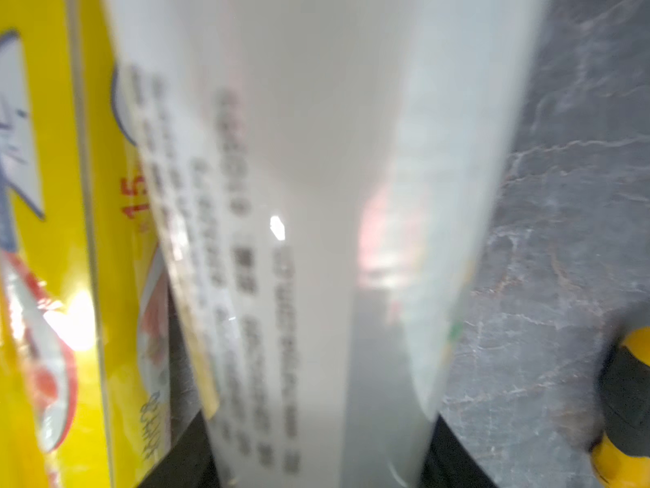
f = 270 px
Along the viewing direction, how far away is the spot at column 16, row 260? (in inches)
Around 2.5 in.

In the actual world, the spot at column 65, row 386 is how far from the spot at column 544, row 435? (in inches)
Around 9.5 in.

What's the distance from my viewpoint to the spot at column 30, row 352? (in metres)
Around 0.072 m.

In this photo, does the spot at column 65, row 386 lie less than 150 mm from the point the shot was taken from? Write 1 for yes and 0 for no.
1

